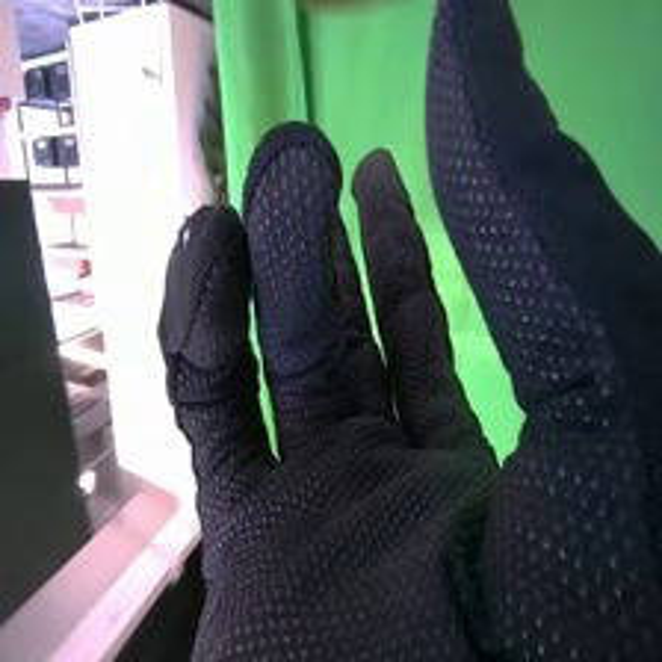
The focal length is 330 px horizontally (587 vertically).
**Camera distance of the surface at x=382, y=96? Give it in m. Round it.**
Roughly 0.78 meters from the viewpoint.

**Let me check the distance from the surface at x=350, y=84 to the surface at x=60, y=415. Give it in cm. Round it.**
Approximately 69 centimeters.

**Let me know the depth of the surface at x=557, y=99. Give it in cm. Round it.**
62 centimeters or so.

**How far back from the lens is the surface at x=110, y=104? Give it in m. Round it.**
Approximately 2.76 meters.

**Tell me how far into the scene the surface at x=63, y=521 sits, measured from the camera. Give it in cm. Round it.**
I'd say 55 centimeters.

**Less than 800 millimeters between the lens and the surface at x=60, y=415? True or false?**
True

